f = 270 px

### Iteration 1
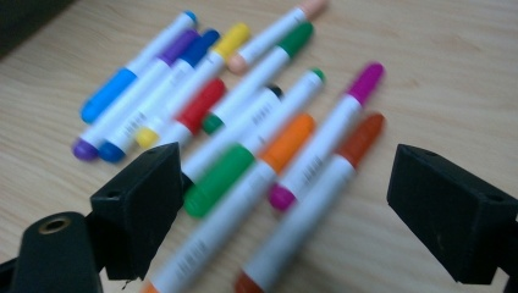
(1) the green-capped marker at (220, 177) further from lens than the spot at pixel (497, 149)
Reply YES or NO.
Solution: NO

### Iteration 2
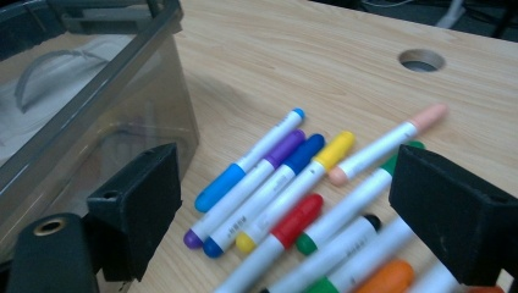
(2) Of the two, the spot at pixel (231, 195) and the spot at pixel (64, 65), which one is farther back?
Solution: The spot at pixel (64, 65)
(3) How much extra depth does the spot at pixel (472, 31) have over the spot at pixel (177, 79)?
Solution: 1.194 m
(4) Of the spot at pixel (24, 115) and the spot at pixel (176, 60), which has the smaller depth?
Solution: The spot at pixel (176, 60)

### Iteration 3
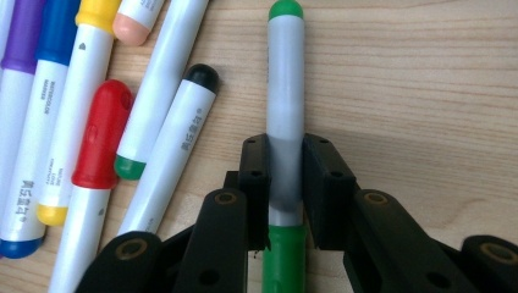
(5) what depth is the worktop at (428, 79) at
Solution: 0.106 m
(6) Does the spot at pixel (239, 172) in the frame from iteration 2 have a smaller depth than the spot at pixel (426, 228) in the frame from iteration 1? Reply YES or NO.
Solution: NO
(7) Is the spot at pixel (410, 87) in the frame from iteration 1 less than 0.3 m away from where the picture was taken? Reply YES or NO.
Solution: YES
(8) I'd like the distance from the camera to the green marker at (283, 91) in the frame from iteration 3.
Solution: 0.089 m
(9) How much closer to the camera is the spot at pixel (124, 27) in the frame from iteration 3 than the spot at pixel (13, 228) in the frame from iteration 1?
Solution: 0.032 m
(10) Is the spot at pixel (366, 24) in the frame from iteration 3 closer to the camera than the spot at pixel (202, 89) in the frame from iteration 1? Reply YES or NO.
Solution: YES
